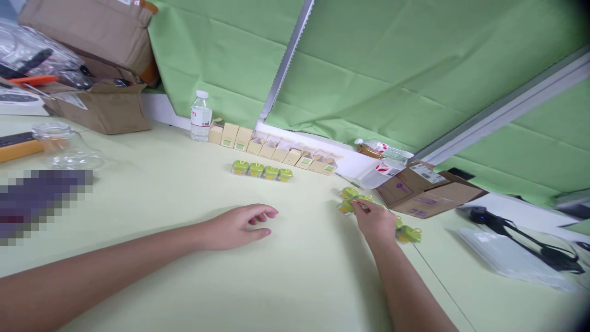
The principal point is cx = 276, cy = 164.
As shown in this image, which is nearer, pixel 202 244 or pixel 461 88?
pixel 202 244

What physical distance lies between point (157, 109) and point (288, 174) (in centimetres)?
62.8

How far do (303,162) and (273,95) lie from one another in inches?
13.84

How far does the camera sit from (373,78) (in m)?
0.458

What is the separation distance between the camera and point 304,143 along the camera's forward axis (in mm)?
558

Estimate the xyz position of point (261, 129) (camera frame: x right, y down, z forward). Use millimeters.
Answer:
(-55, -177, 546)

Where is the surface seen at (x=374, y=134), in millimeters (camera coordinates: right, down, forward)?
(428, -170, 627)

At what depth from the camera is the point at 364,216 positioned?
350 millimetres

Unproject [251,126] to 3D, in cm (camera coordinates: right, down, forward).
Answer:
(-9.0, -18.5, 53.9)

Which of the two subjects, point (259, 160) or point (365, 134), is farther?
point (365, 134)

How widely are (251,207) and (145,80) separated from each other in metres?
0.597

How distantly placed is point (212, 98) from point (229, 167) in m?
0.338

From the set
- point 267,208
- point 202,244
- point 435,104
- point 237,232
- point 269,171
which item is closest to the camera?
point 202,244

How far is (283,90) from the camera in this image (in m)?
0.530

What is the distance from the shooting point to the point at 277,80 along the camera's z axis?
46.9cm

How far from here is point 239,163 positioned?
0.428 m

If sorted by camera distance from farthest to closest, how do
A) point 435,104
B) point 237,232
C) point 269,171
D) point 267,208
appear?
point 435,104
point 269,171
point 267,208
point 237,232

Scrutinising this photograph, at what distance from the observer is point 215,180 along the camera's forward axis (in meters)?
0.400

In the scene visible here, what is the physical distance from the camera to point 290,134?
54.9 centimetres

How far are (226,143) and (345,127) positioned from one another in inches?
19.60

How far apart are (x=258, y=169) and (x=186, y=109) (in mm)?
382

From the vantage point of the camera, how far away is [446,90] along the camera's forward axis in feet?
1.511

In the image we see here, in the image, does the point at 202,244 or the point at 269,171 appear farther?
the point at 269,171
